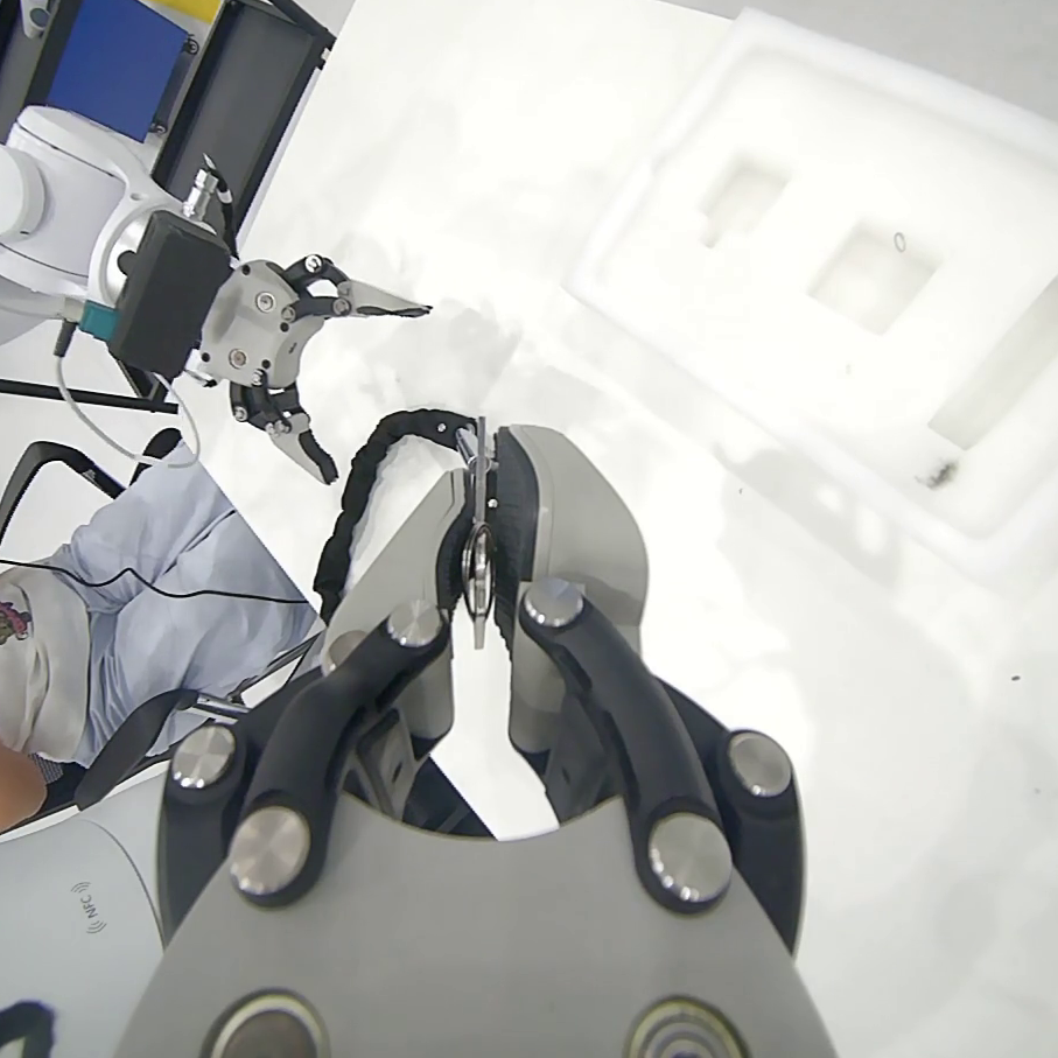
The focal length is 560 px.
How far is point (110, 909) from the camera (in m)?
0.369
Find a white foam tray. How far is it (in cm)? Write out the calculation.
Position in the image: (941, 292)
Edges: (797, 448), (1027, 114)
Apparent size = √((1027 − 797)² + (448 − 114)²) = 406 px
Physical size ≈ 21.0 cm
Depth = focal length × physical size ÷ apparent size = 560 × 21.0 ÷ 406 = 29.0 cm
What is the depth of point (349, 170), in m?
0.565
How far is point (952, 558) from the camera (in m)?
0.276
